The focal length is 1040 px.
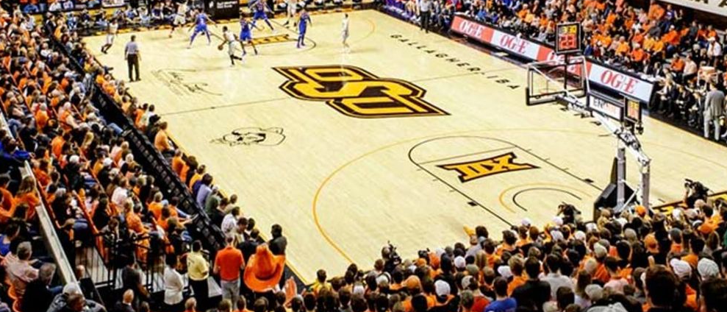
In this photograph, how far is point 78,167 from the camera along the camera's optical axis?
16.5 meters

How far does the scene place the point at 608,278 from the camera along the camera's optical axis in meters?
11.3

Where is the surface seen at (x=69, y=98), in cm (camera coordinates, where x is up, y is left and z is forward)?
(125, 639, 2257)

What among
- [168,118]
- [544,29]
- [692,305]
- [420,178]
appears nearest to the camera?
[692,305]

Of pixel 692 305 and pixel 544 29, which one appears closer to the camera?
pixel 692 305

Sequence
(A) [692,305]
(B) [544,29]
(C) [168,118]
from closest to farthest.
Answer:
(A) [692,305] → (C) [168,118] → (B) [544,29]

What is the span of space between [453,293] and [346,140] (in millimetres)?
13290

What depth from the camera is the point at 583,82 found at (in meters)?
20.3

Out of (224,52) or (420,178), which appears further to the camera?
(224,52)

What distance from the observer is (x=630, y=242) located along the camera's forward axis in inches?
473

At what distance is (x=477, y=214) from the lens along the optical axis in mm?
19449

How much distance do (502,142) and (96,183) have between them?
34.9ft

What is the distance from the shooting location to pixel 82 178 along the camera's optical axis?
647 inches

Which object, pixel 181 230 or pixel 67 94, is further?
pixel 67 94

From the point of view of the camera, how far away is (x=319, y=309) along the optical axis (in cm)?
1109

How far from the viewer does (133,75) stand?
3022 cm

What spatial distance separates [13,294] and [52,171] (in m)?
4.83

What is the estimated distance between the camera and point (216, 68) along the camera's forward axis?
31388 mm

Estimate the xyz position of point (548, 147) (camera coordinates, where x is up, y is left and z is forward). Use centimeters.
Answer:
(19, -418, 2330)

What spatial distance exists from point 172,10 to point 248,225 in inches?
979

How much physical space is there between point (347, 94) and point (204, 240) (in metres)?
12.4

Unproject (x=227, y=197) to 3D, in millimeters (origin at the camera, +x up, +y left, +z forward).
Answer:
(-812, 2658, 20264)

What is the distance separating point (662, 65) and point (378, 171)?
388 inches
